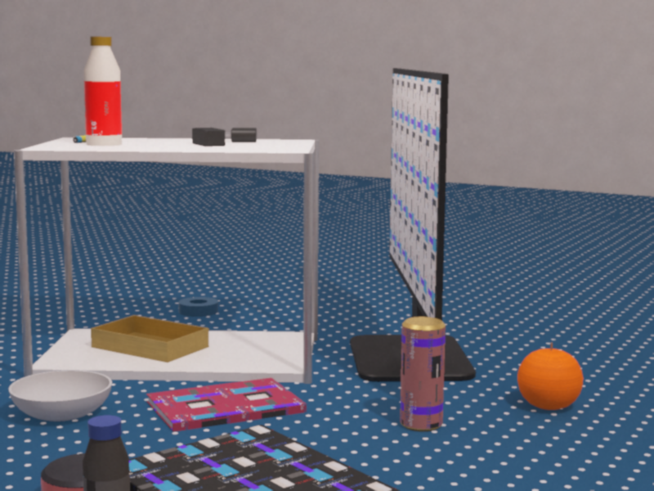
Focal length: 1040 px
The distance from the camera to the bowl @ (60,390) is 1.4 meters.
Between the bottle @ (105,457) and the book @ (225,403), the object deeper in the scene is the book.
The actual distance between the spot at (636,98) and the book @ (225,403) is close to 2.5 meters.
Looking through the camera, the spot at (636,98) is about 3.4 meters away.
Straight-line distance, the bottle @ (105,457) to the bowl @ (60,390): 0.5 meters.
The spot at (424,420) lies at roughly 1.3 meters from the camera.
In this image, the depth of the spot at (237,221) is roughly 2.9 meters.
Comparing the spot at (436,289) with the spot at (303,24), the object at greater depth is the spot at (303,24).
